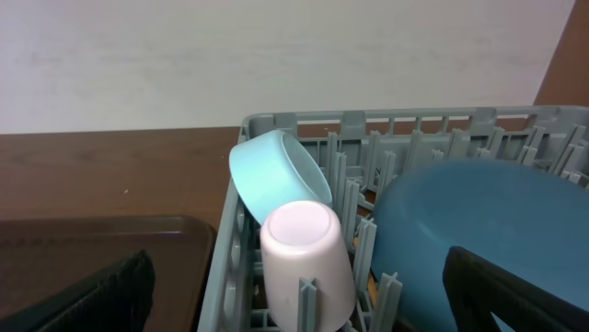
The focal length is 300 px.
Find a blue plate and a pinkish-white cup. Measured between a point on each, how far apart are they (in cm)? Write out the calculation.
Blue plate: pixel (500, 208), depth ≈ 22.2 cm
Pinkish-white cup: pixel (304, 247), depth ≈ 19.3 cm
Gap in the image plane ≈ 15.0 cm
Depth gap = 22.2 - 19.3 = 2.9 cm
Straight-line distance = √(gap in the image plane² + depth gap²) = √(15.0² + 2.9²) = 15.3 cm
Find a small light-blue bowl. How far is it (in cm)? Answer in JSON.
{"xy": [277, 174], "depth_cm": 25.1}
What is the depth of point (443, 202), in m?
0.235
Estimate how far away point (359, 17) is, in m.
0.525
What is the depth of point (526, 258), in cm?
18.5
